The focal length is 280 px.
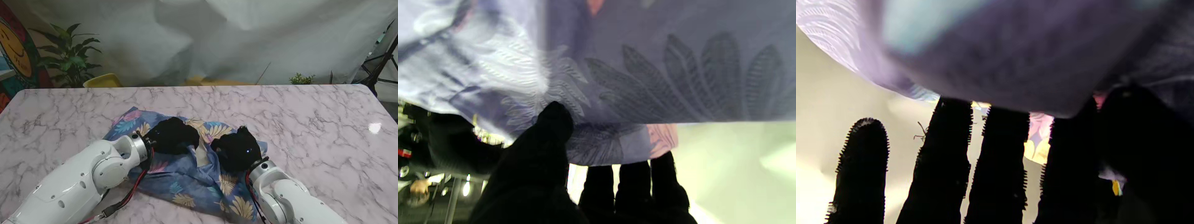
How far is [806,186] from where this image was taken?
53.7cm

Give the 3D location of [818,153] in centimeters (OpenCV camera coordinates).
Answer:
(-36.0, 8.4, 54.4)

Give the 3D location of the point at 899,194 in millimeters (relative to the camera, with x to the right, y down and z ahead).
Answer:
(-249, 211, 712)

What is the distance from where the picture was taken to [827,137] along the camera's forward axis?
554 millimetres

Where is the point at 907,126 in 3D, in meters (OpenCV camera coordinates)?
(-0.239, 0.039, 0.748)

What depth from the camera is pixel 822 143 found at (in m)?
0.548

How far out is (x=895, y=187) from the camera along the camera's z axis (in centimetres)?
70.8

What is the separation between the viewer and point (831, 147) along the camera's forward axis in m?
0.564

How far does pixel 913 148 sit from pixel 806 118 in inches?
11.37

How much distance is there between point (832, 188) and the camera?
22.73 inches

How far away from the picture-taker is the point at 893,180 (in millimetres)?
705

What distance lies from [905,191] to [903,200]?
0.079 ft

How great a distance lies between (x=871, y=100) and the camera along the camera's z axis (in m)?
0.642

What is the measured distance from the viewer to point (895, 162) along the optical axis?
2.334 feet
